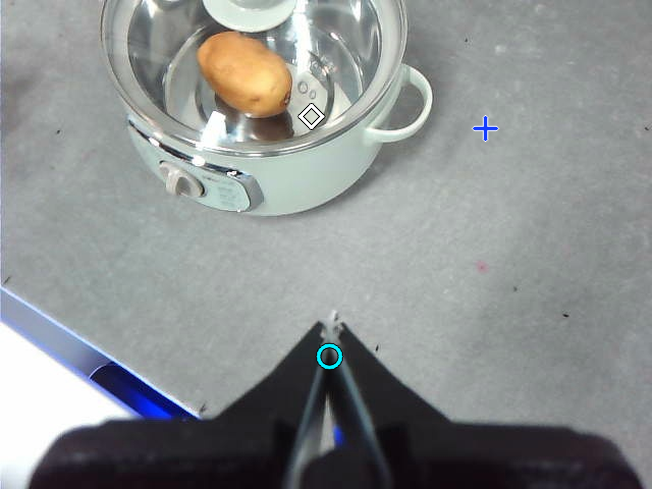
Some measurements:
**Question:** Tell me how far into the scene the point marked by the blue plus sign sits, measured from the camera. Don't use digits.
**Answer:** five hundred three millimetres

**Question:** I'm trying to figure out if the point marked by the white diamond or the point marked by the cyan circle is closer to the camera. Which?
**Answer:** the point marked by the cyan circle

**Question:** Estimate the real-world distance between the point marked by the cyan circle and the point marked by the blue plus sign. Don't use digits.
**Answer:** four hundred fifty-four millimetres

